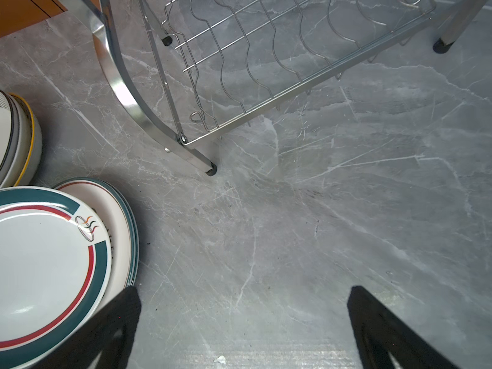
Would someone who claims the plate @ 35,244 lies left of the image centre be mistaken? No.
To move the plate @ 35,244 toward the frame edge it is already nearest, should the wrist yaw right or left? Right.
